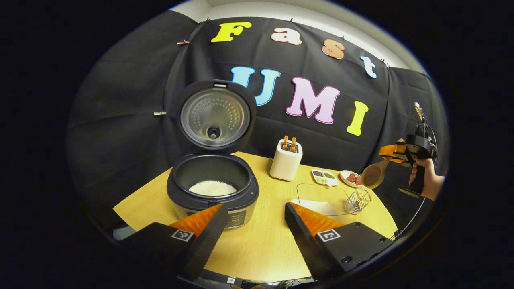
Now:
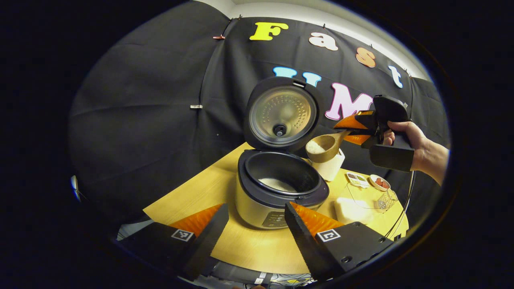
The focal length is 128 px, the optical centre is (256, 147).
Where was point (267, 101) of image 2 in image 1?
[195, 105]
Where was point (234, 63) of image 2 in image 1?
[194, 67]
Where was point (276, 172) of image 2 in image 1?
[218, 175]
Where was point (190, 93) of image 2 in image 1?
[154, 101]
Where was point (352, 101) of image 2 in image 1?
[316, 95]
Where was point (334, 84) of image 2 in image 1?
[295, 79]
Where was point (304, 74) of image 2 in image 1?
[262, 71]
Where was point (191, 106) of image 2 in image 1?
[155, 114]
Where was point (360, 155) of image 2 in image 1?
[330, 150]
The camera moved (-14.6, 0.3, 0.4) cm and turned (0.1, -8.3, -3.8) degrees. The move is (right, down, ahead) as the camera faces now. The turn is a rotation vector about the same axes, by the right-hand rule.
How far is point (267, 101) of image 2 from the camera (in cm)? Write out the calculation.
In image 1: (195, 105)
Lens distortion: too large to triangulate
Depth: about 33.2 cm
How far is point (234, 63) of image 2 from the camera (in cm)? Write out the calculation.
In image 1: (194, 67)
Lens distortion: too large to triangulate
Depth: about 73.9 cm
